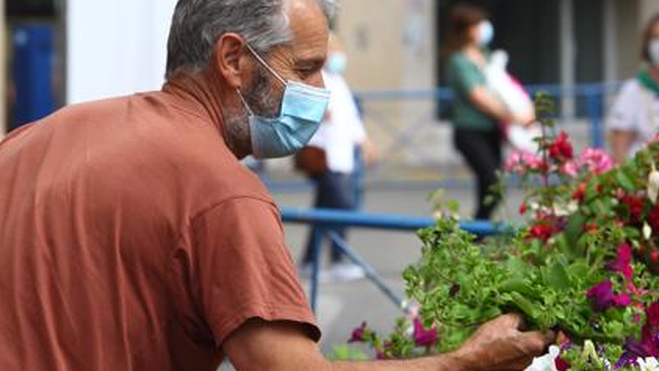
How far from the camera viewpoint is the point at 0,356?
4752mm

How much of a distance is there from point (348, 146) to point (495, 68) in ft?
4.83

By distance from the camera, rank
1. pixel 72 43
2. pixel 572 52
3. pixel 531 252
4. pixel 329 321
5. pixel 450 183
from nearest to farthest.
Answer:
pixel 531 252, pixel 72 43, pixel 329 321, pixel 450 183, pixel 572 52

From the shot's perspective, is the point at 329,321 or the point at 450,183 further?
the point at 450,183

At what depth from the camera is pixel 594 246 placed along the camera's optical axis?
575 cm

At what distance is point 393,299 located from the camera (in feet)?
30.2

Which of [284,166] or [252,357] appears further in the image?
[284,166]

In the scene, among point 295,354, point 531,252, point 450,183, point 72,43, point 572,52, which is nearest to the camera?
point 295,354

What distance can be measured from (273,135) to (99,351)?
1.86 feet

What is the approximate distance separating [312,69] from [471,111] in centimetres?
1387

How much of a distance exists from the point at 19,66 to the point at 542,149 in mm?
28607

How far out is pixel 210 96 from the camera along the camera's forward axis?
16.5ft

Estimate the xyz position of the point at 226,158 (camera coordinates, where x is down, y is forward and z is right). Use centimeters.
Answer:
(-4, 482, -16)

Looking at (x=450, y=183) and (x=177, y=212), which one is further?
(x=450, y=183)

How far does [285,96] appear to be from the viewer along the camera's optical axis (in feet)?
16.4

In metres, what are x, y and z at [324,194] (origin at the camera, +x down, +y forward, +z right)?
(0.05, 17.80, -0.03)

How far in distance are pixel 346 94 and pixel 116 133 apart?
13.2 m

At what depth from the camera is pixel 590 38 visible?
40509 mm

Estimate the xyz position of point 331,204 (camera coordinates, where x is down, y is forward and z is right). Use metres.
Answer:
(0.11, 17.76, 0.01)

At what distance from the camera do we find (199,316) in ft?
15.7

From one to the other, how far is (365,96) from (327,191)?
15.6 m

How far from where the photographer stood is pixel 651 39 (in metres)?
13.0

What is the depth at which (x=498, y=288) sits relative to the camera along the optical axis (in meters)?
5.18
